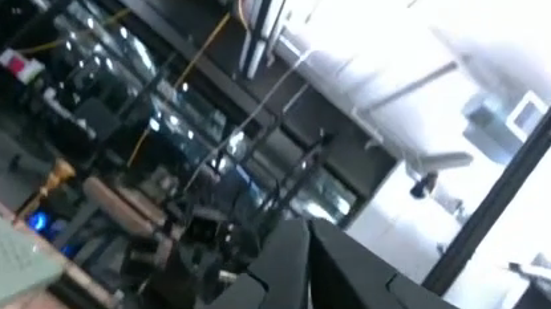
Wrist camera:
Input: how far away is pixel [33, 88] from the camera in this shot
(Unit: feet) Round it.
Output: 14
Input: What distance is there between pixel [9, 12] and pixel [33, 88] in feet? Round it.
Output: 3
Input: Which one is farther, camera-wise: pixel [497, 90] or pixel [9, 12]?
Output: pixel [9, 12]
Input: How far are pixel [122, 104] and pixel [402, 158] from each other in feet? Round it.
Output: 10
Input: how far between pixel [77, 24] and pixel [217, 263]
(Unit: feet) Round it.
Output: 16
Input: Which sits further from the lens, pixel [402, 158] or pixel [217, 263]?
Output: pixel [402, 158]
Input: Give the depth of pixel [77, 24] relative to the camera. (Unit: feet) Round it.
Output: 15
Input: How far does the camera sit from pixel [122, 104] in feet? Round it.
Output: 15
